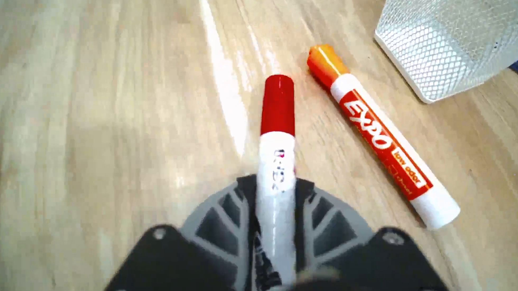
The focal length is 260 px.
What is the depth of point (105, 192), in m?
0.113
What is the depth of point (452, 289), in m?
0.107
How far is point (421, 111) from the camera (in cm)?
16.1
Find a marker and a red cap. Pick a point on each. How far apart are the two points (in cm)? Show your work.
Marker: pixel (418, 184), depth ≈ 12.0 cm
Red cap: pixel (277, 118), depth ≈ 12.1 cm
Gap in the image plane ≈ 7.6 cm
Depth gap = 12.1 − 12.0 = 0.1 cm
Total distance = √(gap in the image plane² + depth gap²) = √(7.6² + 0.1²) = 7.6 cm
